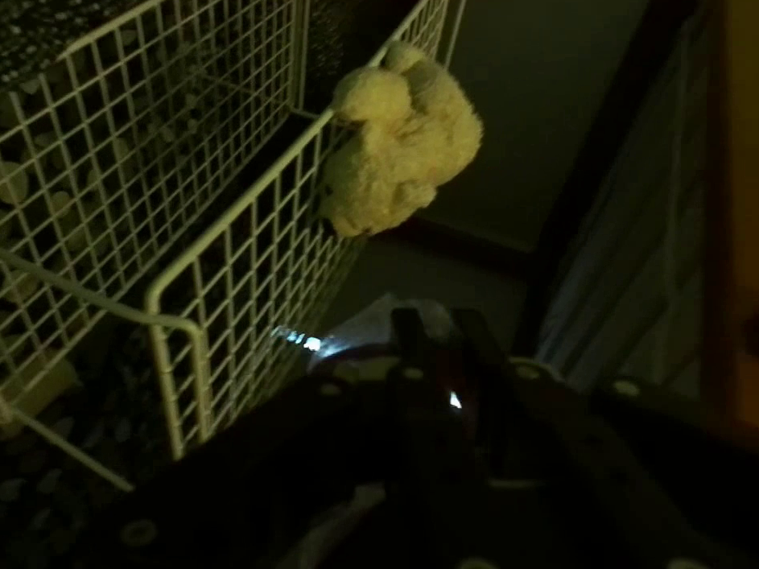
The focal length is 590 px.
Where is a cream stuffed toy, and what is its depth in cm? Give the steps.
Position in the image: (402, 146)
Edge pixels: (334, 93), (436, 195)
Span in the image = √((436 − 334)² + (195 − 93)²) = 144 px
Real span ≈ 9.5 cm
Depth = focal length × real span ÷ span in the image = 590 × 9.5 ÷ 144 = 38.9 cm
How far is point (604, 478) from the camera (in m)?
0.087
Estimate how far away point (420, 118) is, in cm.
42.7
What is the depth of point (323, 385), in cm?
11.9
